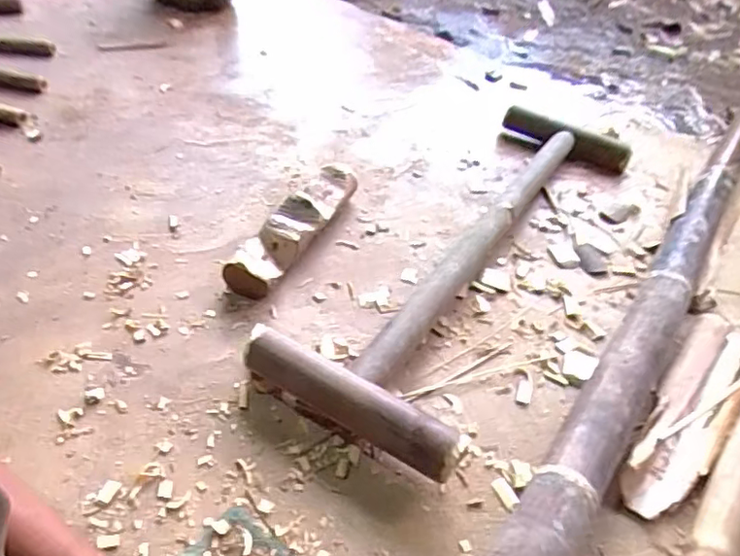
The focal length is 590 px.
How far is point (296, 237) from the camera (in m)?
0.863
